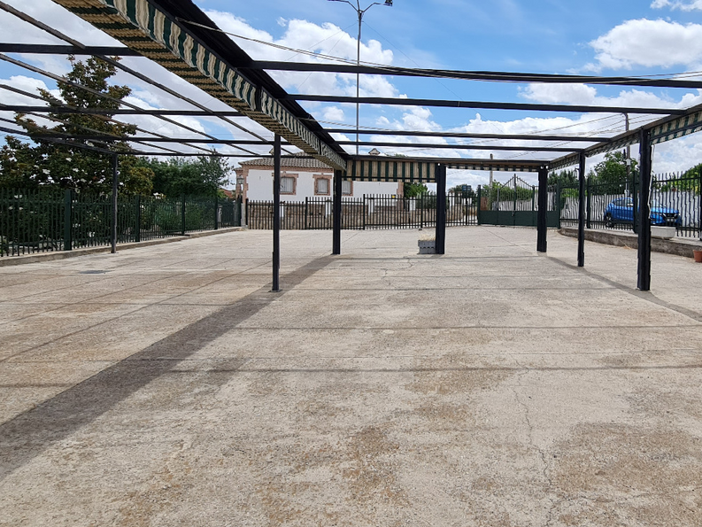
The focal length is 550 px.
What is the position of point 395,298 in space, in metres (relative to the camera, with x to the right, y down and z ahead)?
(0.75, 0.56, 8.83)

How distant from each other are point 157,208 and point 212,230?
17.5 feet

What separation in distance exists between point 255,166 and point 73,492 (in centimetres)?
5731

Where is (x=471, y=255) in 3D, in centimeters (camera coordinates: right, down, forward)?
(362, -24, 1593)

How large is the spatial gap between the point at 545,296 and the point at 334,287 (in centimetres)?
385

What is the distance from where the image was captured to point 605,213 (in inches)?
840

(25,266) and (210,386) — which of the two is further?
(25,266)

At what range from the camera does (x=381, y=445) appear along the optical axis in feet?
11.0

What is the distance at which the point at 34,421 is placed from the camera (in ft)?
13.3

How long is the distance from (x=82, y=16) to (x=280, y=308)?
4.68 m

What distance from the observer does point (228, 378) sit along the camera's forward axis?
485 cm

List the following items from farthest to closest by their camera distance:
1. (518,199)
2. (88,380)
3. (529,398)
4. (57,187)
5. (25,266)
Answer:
(518,199) → (57,187) → (25,266) → (88,380) → (529,398)

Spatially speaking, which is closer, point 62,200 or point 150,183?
point 62,200

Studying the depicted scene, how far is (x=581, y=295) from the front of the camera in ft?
28.4

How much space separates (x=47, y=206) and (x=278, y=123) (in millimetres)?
10061

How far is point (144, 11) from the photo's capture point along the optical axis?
4.68 m

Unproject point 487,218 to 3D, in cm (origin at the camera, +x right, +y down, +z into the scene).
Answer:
(896, -295, 3472)

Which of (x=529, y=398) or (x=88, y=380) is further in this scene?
(x=88, y=380)

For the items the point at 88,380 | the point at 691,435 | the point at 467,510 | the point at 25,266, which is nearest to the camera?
the point at 467,510

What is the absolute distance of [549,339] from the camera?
5.75 meters

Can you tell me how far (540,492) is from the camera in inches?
105

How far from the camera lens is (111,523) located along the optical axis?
268 cm

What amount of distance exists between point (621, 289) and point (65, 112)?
1009 centimetres
